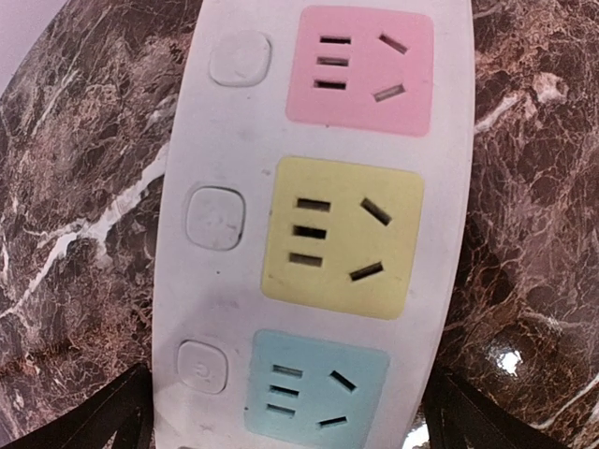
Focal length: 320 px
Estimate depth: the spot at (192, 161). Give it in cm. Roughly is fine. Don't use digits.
Eight centimetres
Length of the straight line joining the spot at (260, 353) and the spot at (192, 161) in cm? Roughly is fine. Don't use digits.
Five centimetres
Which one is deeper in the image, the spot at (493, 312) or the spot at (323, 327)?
The spot at (493, 312)
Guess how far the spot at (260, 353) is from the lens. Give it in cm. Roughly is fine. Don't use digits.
Seven centimetres
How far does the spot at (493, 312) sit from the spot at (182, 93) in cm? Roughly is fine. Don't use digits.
Twelve centimetres
